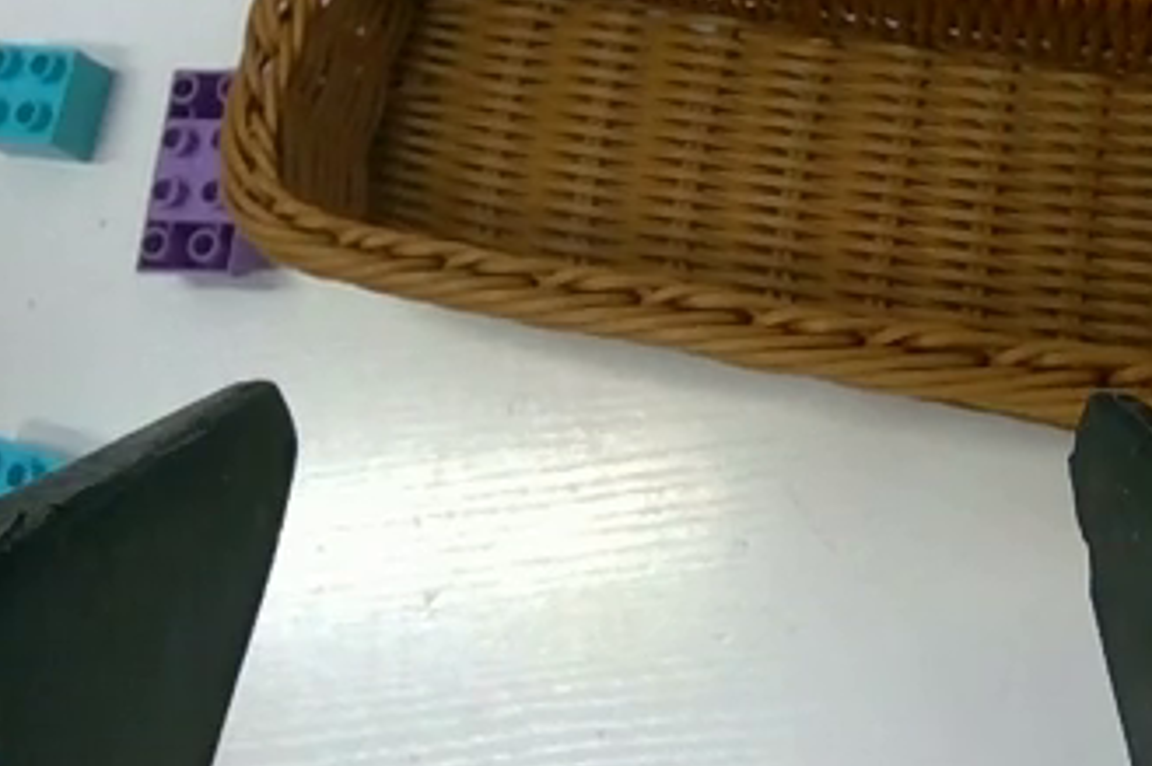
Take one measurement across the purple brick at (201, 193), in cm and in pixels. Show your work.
True size ≈ 6.1 cm
Edges: (201, 71), (201, 274)
Size in pixels = 274 − 71 = 203 px
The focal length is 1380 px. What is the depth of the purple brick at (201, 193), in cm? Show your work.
Depth = focal length × true size ÷ size in pixels = 1380 × 6.1 ÷ 203 = 41.5 cm
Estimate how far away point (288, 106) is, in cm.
35.2
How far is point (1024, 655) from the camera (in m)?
0.339
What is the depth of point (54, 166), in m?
0.430
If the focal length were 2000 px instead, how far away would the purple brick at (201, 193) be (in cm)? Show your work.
Depth = focal length × true size ÷ size in pixels = 2000 × 6.1 ÷ 203 = 60.1 cm
